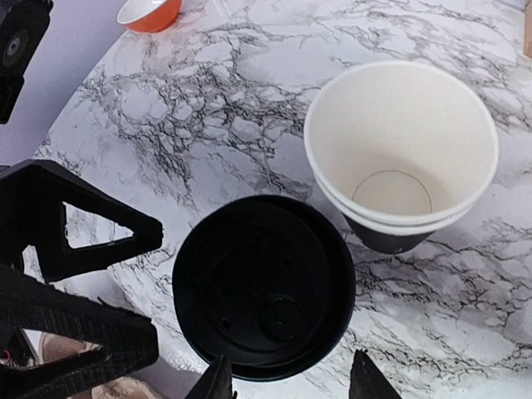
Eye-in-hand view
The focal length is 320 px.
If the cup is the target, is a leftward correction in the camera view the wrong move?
yes
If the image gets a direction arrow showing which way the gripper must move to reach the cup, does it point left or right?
right
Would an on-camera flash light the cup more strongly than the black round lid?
no
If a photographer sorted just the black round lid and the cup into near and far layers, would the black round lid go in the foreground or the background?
the foreground
